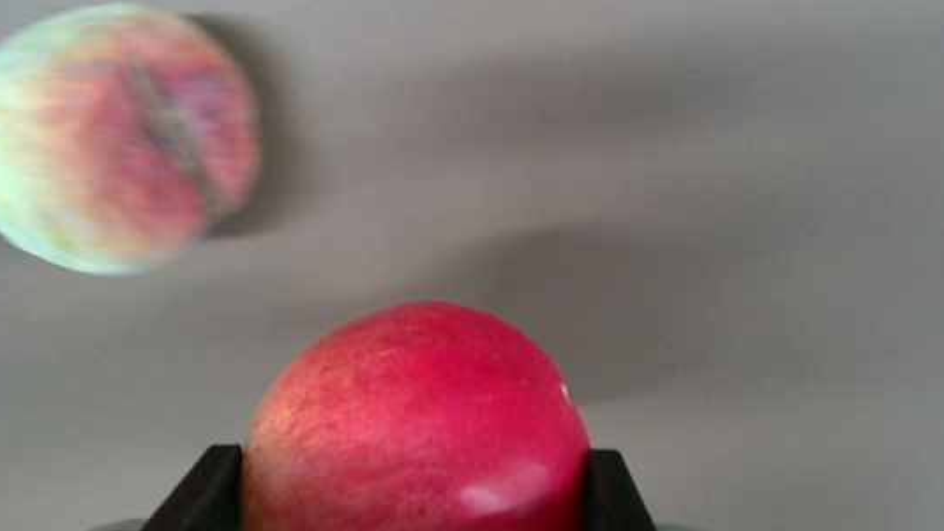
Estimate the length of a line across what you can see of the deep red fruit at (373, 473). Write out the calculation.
True size ≈ 7.0 cm
Opposite edges: (244, 473), (581, 473)
Size in the image = 581 − 244 = 337 px
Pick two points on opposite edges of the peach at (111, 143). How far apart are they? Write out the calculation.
True size ≈ 7.2 cm
Opposite edges: (29, 27), (183, 246)
Size in the image = √((183 − 29)² + (246 − 27)²) = 268 px
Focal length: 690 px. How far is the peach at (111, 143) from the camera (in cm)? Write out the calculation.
Distance from the camera = focal length × true size / size in the image = 690 × 7.2 / 268 = 18.5 cm
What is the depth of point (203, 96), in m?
0.197
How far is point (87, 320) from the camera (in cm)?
26.3
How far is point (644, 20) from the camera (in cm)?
23.6
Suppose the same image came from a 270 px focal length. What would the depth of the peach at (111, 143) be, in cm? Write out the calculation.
Distance from the camera = focal length × true size / size in the image = 270 × 7.2 / 268 = 7.3 cm
